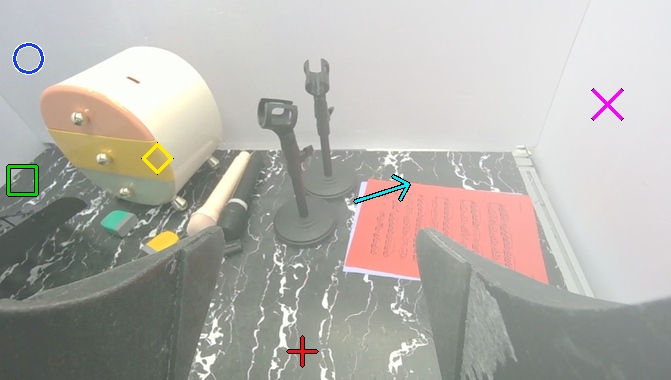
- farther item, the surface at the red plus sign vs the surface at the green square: the surface at the green square
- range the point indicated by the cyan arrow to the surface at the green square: 0.85 m
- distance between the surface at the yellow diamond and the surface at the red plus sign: 0.37 m
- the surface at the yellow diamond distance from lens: 0.54 m
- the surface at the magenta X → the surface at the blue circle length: 1.08 m
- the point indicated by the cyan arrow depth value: 0.67 m
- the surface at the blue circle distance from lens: 0.72 m
